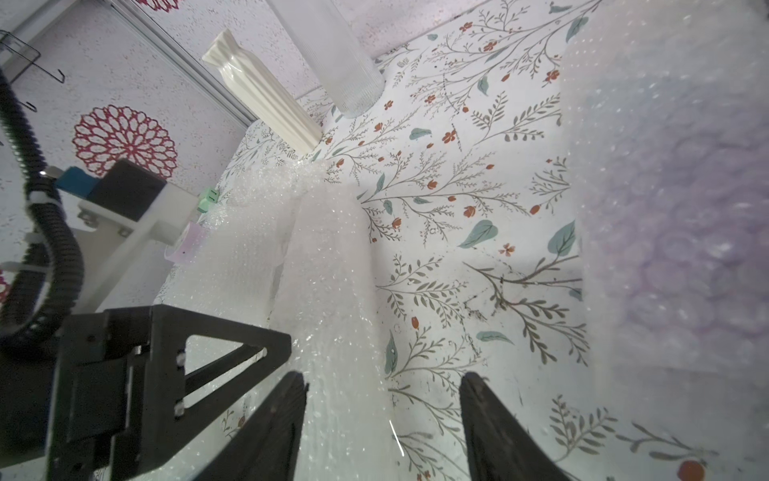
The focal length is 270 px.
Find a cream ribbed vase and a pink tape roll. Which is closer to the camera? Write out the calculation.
Cream ribbed vase: at (252, 82), depth ≈ 38.2 cm
Pink tape roll: at (180, 253), depth ≈ 53.7 cm
Compare the depths: 38.2 < 53.7
Answer: cream ribbed vase
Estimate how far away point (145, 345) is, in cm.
12.8
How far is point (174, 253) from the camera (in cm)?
53.7
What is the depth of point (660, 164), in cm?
10.5
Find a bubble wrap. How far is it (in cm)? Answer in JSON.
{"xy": [666, 65], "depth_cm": 13.4}
